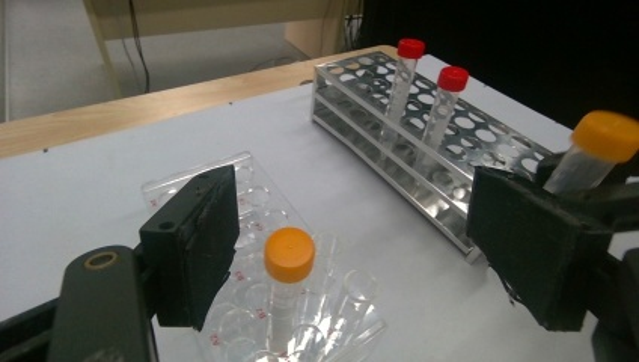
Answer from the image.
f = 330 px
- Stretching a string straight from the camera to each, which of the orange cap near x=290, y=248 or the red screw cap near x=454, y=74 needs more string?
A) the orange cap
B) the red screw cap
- B)
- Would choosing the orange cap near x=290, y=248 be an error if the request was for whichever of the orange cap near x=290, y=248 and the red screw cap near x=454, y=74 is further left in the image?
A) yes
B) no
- B)
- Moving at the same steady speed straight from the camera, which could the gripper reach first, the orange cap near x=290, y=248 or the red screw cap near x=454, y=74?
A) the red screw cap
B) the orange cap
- B)
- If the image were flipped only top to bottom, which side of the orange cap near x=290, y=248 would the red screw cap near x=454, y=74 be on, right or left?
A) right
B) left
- A)
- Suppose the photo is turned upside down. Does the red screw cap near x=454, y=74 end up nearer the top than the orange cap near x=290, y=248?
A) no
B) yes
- A)
